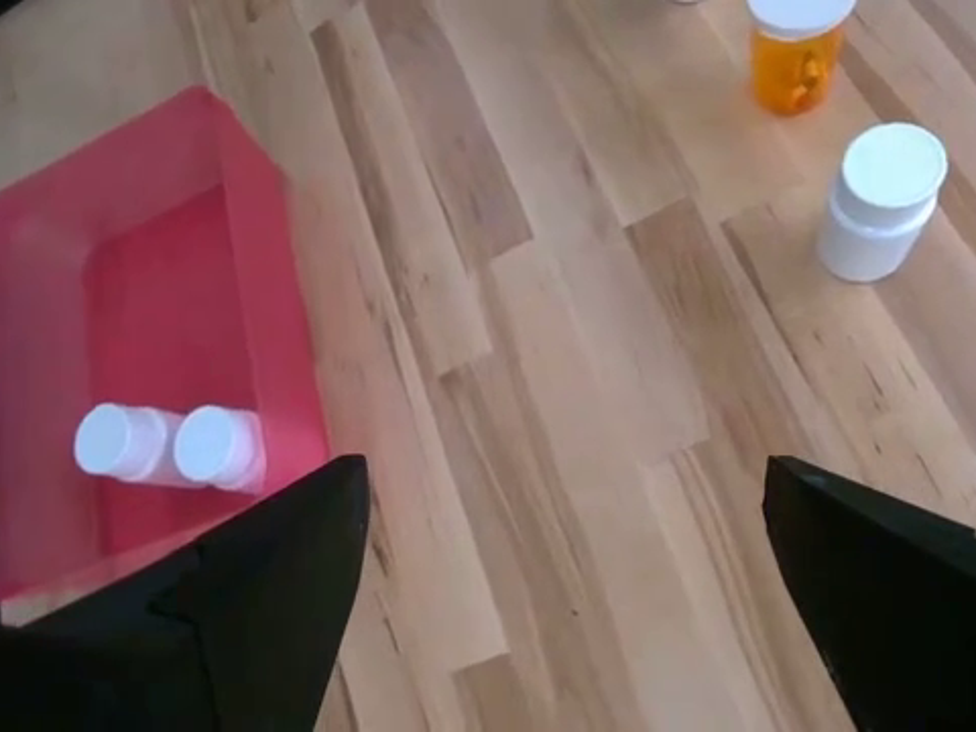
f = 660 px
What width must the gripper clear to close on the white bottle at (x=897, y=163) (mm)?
38mm
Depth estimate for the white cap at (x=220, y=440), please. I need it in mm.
306mm
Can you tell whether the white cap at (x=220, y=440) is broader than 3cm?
Yep
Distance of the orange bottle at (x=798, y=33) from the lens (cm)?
27.7cm
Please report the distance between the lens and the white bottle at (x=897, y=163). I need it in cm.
24.4cm
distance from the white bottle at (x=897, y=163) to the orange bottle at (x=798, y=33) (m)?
0.077m
